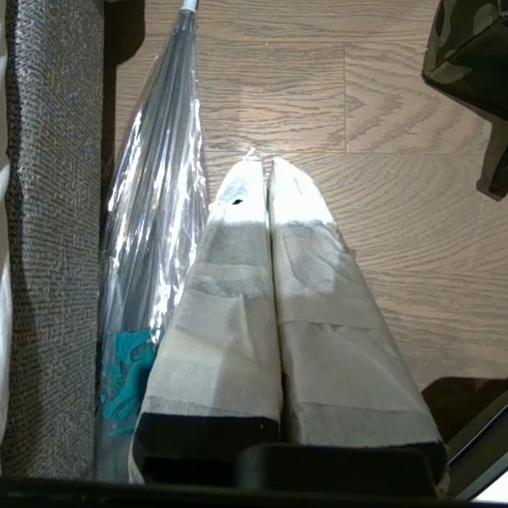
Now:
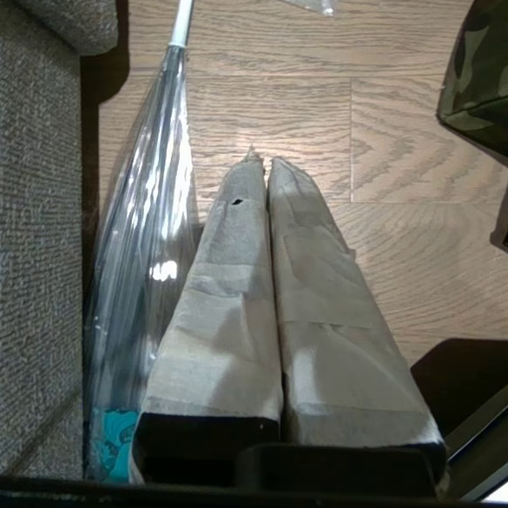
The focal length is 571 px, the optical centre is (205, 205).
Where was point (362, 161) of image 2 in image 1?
[356, 116]
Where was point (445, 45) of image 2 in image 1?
[427, 15]
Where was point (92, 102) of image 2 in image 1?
[111, 63]
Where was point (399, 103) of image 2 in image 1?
[388, 65]
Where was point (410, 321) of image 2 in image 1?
[405, 263]
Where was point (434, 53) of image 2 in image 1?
[418, 21]
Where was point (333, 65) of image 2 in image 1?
[328, 32]
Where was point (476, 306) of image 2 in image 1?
[466, 248]
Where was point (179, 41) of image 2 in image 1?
[190, 6]
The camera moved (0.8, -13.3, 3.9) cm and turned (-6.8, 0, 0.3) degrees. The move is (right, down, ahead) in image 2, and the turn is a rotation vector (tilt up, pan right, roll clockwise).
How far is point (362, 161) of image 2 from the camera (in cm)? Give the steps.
Same point in image 1: (356, 116)
Lens distortion: small
Corrected for the turn = (356, 116) rotated by (6.8, 0, -0.3) degrees = (359, 44)
Shift in y = 44 - 161 = -117 px
Pixels from centre = 44 - 205 = -161 px
Depth = (focal length · move down - pixels from centre · move ahead) / shift = (571 · (-13.3) - (-161) · 3.9) / (-117) = (-7594.3 - (-627.9)) / (-117) = -6966.4 / (-117) = 59.5 cm
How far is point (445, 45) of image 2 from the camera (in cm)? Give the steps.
Same point in image 1: (427, 15)
Lens distortion: small
Corrected for the turn = (427, 15) rotated by (6.8, 0, -0.3) degrees = (437, -65)
Shift in y = -65 - 45 = -110 px
Pixels from centre = -65 - 205 = -270 px
Depth = (focal length · move down - pixels from centre · move ahead) / shift = (571 · (-13.3) - (-270) · 3.9) / (-110) = (-7594.3 - (-1053)) / (-110) = -6541.3 / (-110) = 59.5 cm
